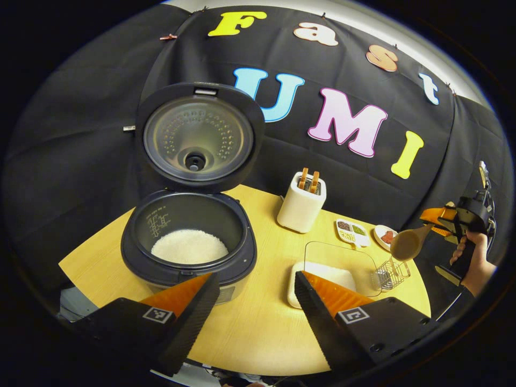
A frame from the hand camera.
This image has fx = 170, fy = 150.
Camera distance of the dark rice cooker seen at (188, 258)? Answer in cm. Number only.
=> 32.5
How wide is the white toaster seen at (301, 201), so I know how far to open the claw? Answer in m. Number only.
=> 0.124
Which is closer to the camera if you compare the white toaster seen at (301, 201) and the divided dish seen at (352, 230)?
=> white toaster
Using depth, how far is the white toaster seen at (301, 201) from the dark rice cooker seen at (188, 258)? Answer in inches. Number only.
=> 14.5
